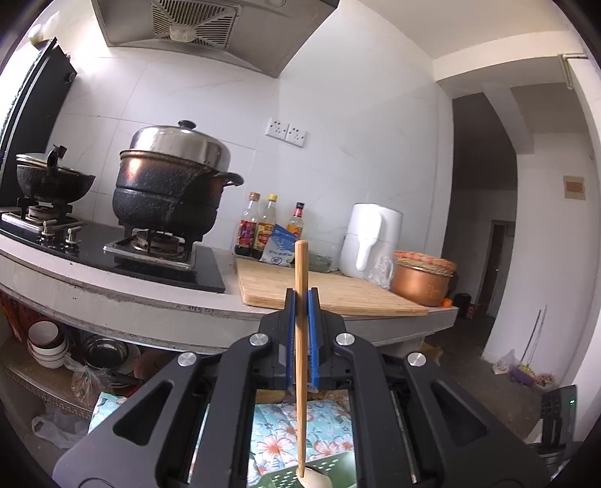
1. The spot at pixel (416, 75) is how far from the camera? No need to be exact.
Its depth is about 1.24 m.
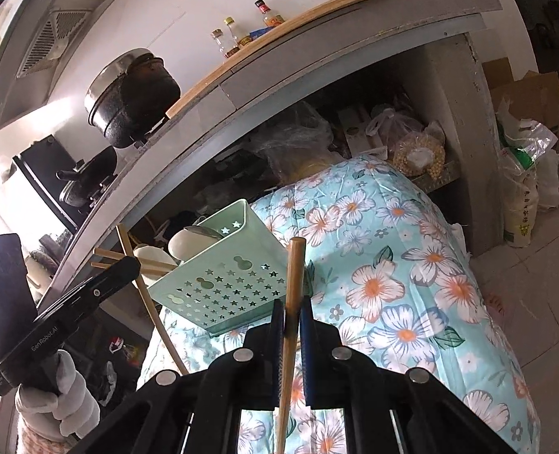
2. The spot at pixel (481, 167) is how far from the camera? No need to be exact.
Its depth is about 0.46 m.
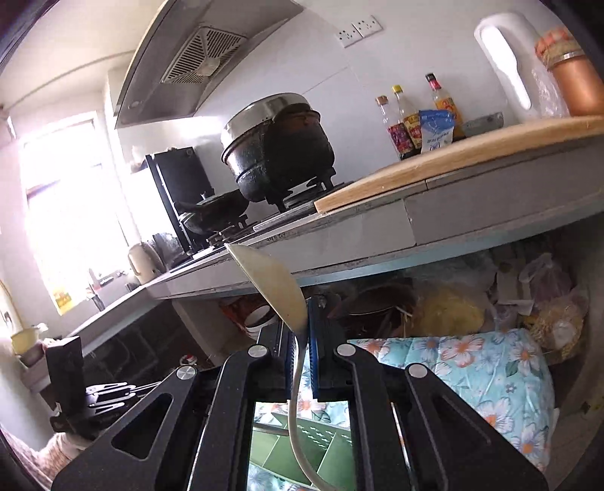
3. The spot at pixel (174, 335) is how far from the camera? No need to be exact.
Its depth is about 1.32 m.
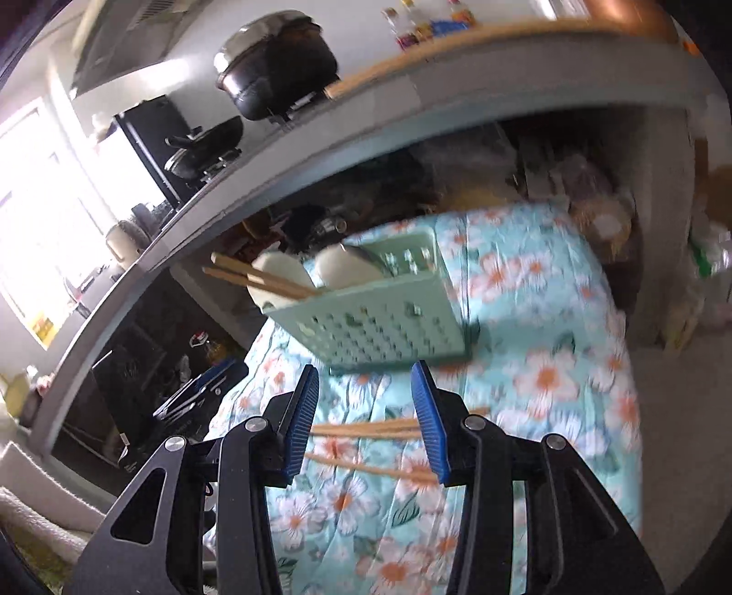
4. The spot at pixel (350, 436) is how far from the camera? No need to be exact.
Its depth is about 0.28 m.
